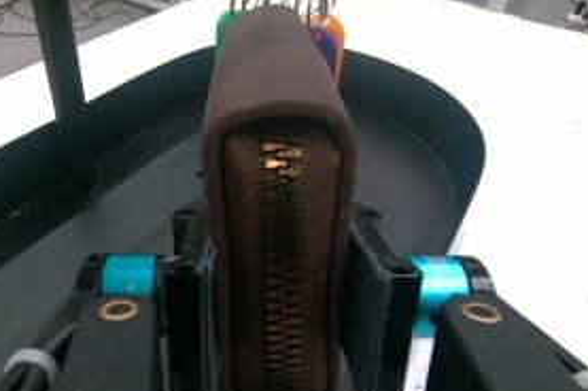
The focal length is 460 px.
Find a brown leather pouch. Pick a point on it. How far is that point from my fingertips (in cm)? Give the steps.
Where the fingertips would meet: pixel (273, 266), depth ≈ 11.4 cm
Brown leather pouch: pixel (279, 134), depth ≈ 7.7 cm
Ahead = object depth - fingertip depth = 7.7 - 11.4 = -3.7 cm
Right of the fingertips ≈ -0.2 cm
Down from the fingertips ≈ -2.4 cm
Total distance = √(ahead² + right² + down²) = √((-3.7)² + (-0.2)² + (-2.4)²) = 4.4 cm
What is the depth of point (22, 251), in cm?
17.5
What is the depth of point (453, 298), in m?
0.076
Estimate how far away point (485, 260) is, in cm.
18.4
